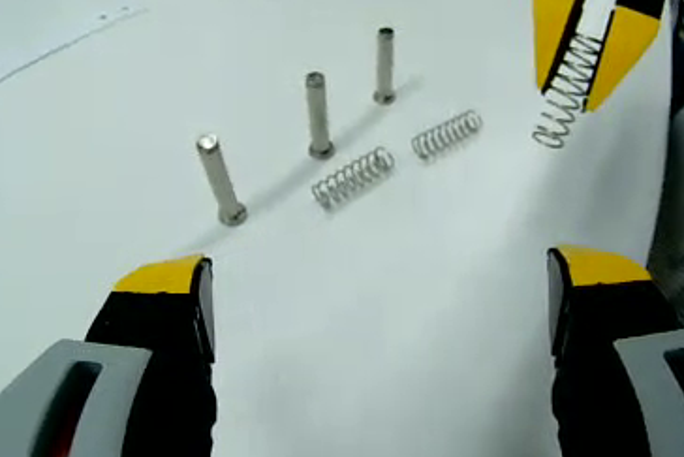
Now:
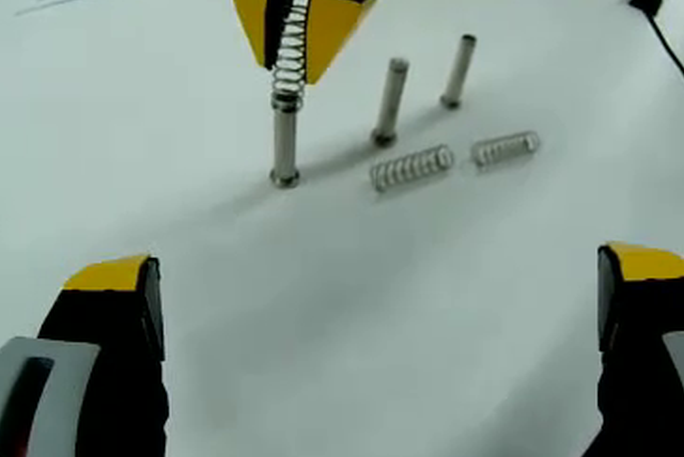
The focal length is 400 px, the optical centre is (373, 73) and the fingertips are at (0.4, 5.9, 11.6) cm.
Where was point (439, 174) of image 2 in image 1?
[382, 176]
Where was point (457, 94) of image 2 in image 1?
[389, 88]
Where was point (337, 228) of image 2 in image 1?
[291, 253]
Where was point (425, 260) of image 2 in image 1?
[382, 268]
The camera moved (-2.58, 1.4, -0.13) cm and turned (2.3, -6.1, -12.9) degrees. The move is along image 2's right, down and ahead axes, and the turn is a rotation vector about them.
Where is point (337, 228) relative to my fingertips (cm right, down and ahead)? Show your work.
Match in image 1: (291, 253)
Lens distortion: too large to triangulate
Estimated depth: about 19.9 cm
Right of the camera: about -1.9 cm
Down from the camera: about 8.2 cm
From the fingertips = (right, down, depth) - fingertips = (-1.9, 8.2, 19.9) - (0.4, 5.9, 11.6) = (-2.3, 2.3, 8.3) cm
Between the fingers? no
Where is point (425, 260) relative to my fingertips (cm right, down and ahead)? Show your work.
Match in image 1: (382, 268)
Lens distortion: too large to triangulate
Estimated depth: about 18.9 cm
Right of the camera: about 2.7 cm
Down from the camera: about 9.6 cm
From the fingertips = (right, down, depth) - fingertips = (2.7, 9.6, 18.9) - (0.4, 5.9, 11.6) = (2.3, 3.7, 7.3) cm
Between the fingers? no
